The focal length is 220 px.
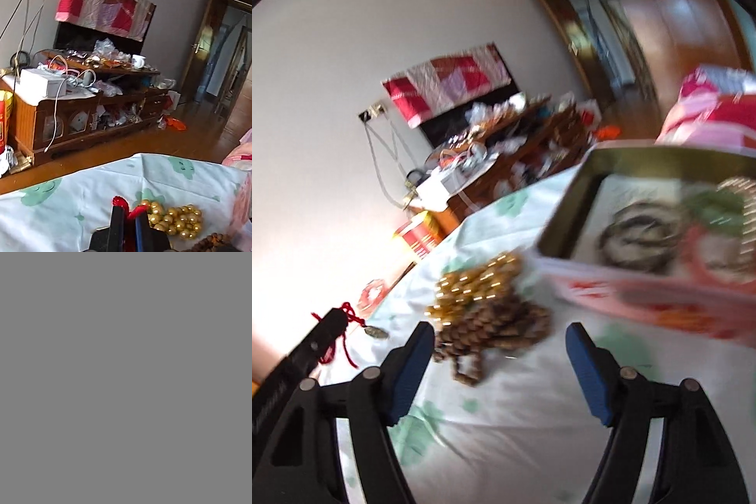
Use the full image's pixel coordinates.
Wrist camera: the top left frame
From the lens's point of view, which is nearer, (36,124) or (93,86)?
(36,124)

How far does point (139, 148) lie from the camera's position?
1.647m

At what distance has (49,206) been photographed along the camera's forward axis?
182mm

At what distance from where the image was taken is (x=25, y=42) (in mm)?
1172

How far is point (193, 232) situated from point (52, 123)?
0.993m

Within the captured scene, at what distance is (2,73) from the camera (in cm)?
111.1

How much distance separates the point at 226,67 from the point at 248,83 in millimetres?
1358

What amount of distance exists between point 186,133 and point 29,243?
7.376 feet

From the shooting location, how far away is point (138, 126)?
1834mm

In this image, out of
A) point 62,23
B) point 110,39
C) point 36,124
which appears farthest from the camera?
point 110,39

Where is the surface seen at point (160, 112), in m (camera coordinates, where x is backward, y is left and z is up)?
(-2.097, -0.331, 0.130)

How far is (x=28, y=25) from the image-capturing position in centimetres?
113.1

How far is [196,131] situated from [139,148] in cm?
109.0

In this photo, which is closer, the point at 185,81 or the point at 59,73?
the point at 59,73

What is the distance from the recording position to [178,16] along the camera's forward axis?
7.659ft

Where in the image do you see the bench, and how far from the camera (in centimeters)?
(38, 230), 15.5 centimeters

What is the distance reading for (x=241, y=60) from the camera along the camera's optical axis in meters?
3.481

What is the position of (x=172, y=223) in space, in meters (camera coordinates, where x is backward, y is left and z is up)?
(-0.200, -0.047, -0.097)
